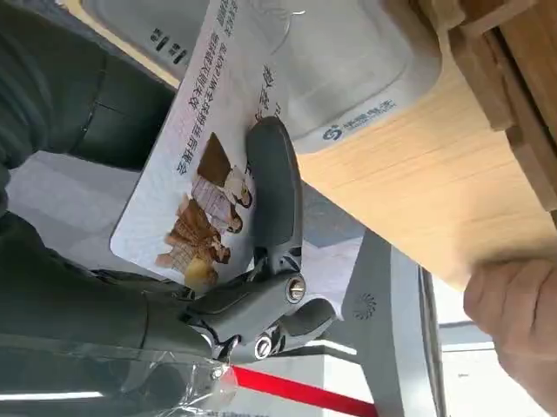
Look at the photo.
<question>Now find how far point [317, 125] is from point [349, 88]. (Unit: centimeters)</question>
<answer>2.5cm.</answer>
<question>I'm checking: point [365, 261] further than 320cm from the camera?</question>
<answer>No.</answer>
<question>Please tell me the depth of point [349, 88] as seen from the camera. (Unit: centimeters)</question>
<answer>15.6cm.</answer>
